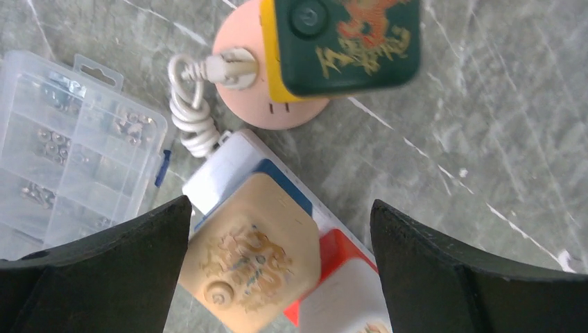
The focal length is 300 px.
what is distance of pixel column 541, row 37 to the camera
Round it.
~0.24 m.
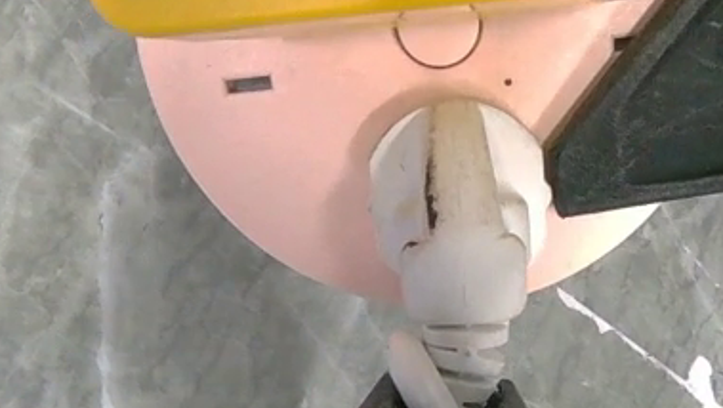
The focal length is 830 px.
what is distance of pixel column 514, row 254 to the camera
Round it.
~0.12 m.
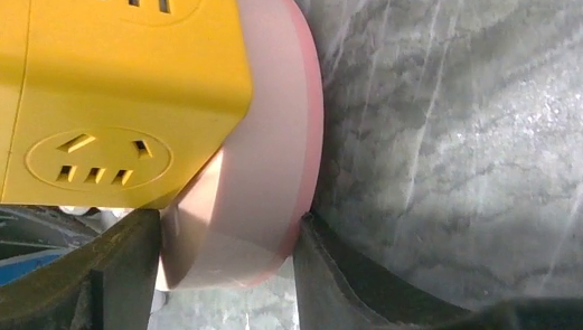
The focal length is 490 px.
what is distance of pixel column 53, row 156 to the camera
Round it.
~0.10 m.
